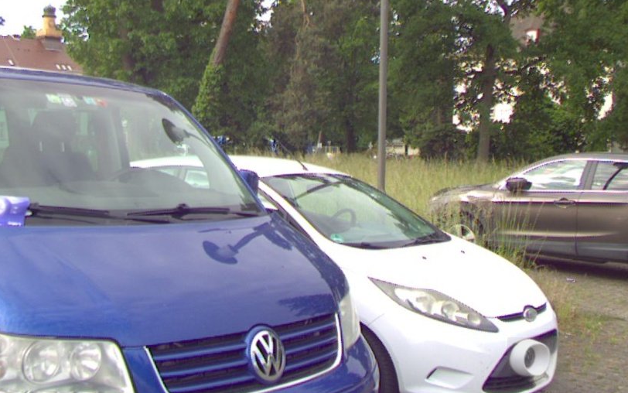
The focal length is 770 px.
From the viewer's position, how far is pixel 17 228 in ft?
8.38

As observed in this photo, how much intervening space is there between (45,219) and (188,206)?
671 mm

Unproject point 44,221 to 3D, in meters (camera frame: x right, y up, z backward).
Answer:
(-0.97, -0.09, -2.64)

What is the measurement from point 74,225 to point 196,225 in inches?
22.1

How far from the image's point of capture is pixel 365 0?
32381 mm

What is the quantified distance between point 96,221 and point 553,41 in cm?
4249

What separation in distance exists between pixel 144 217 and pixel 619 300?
23.8 ft

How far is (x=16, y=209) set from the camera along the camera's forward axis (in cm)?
269

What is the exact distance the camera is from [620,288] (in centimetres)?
973

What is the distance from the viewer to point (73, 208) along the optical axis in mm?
2842

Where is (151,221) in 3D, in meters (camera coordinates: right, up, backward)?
(-0.64, -0.09, -2.96)

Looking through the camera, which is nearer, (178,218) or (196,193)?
(178,218)

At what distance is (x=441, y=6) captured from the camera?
39.4m

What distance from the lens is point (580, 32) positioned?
41064 mm

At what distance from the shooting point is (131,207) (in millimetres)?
2972

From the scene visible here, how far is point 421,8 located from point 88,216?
38.5 meters

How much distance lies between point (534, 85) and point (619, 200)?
131 feet

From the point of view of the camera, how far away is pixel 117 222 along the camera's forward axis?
2.90 meters

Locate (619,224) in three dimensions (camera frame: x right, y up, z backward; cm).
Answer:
(363, -31, -1000)
